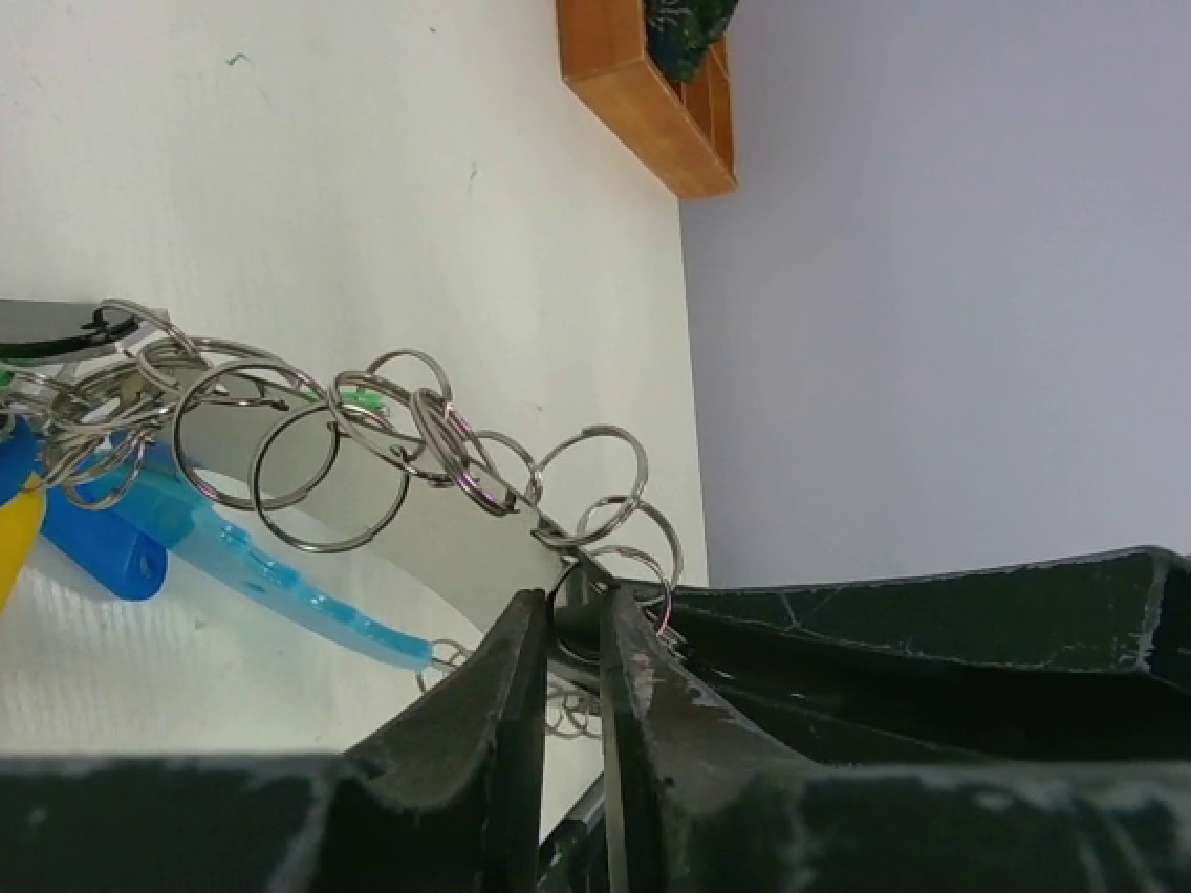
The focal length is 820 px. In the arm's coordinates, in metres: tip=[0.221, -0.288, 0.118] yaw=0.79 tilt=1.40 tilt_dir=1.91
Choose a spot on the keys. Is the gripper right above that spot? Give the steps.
Keys: at (24, 399)
Going straight down, the gripper lands at: (570, 606)
Offset right in the image ≈ -0.056 m
Offset up in the image ≈ 0.032 m
Image right, in the arm's axes = (cos(yaw), sin(yaw)) = (cos(0.79), sin(0.79)) = (0.704, 0.710)
Image up, in the arm's axes = (-sin(yaw), cos(yaw)) = (-0.710, 0.704)
Move = offset right × image right + offset up × image up = -0.056 × (0.704, 0.710) + 0.032 × (-0.710, 0.704) = (-0.062, -0.017) m
Target = tip + move = (0.221, -0.288) + (-0.062, -0.017) = (0.159, -0.305) m
Length of the move = √((-0.062)² + (-0.017)²) = 0.064 m
Lined up (within 0.02 m)? 0.064 ≥ 0.02, so no
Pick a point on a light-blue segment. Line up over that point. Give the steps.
Light-blue segment: at (246, 562)
Going straight down, the gripper lands at: (570, 606)
Offset right in the image ≈ 0.011 m (as if seen from straight overhead; perspective puts the point's pixel left of the landing spot)
Offset up in the image ≈ 0.015 m
Image right, in the arm's axes = (cos(yaw), sin(yaw)) = (cos(0.79), sin(0.79)) = (0.704, 0.710)
Image up, in the arm's axes = (-sin(yaw), cos(yaw)) = (-0.710, 0.704)
Move = offset right × image right + offset up × image up = 0.011 × (0.704, 0.710) + 0.015 × (-0.710, 0.704) = (-0.003, 0.018) m
Target = tip + move = (0.221, -0.288) + (-0.003, 0.018) = (0.218, -0.270) m
Length of the move = √((-0.003)² + 0.018²) = 0.018 m
Lined up before moving (within 0.02 m)? 0.018 < 0.02, so yes
